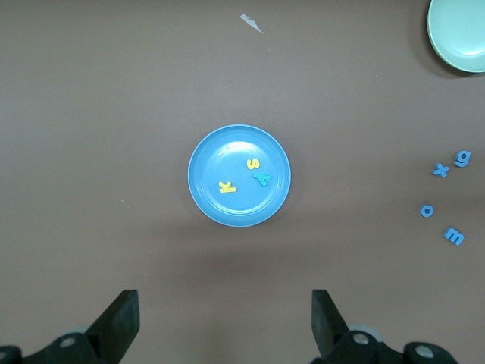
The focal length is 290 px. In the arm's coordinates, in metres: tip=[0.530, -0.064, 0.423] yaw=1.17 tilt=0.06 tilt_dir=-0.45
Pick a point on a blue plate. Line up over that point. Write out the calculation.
Blue plate: pixel (239, 174)
Going straight down, the gripper lands at: (240, 185)
Error right in the picture: about -0.001 m
Error up in the picture: about 0.023 m
Picture right, in the arm's axes = (cos(yaw), sin(yaw)) = (cos(1.17), sin(1.17)) = (0.390, 0.921)
Picture up, in the arm's axes = (-sin(yaw), cos(yaw)) = (-0.921, 0.390)
Move = error right * picture right + error up * picture up = -0.001 * (0.390, 0.921) + 0.023 * (-0.921, 0.390) = (-0.022, 0.008) m
Target = tip + move = (0.530, -0.064) + (-0.022, 0.008) = (0.508, -0.056) m
Length of the move = sqrt((-0.022)^2 + 0.008^2) = 0.023 m
Lined up already (within 0.02 m)? 0.023 >= 0.02, so no
